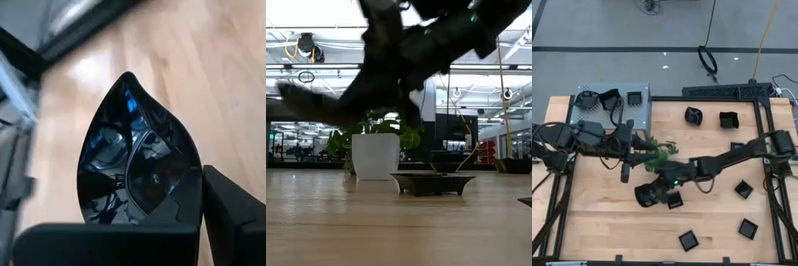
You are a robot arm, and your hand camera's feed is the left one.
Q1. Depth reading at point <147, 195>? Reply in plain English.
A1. 12.1 centimetres from the camera.

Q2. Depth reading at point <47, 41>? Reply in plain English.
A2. 48.0 centimetres from the camera.

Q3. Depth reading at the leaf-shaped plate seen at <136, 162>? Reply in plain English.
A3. 12.5 centimetres from the camera.

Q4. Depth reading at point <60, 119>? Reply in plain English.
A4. 37.4 centimetres from the camera.

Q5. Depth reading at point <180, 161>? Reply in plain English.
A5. 11.4 centimetres from the camera.

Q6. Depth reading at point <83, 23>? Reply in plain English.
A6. 43.1 centimetres from the camera.

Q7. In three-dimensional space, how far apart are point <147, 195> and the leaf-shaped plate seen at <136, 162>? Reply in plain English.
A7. Just about 1.7 centimetres.

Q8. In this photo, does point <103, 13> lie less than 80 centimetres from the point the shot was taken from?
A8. yes

